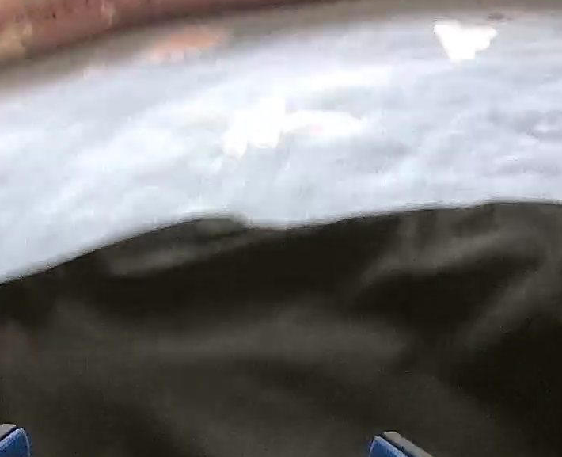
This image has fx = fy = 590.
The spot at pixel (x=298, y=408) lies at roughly 22.9 centimetres from the camera.
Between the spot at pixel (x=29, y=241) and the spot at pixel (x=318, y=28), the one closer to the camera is the spot at pixel (x=29, y=241).
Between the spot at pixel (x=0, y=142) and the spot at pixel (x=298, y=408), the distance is 55.0 centimetres.
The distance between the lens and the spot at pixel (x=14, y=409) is 25.8 centimetres.
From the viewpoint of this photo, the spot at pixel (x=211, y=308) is 29.2 centimetres away.
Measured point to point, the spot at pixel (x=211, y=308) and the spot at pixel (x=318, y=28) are 54.5 centimetres apart.
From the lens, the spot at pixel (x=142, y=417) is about 24.0 centimetres away.
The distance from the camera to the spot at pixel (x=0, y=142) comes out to 63.0 centimetres.
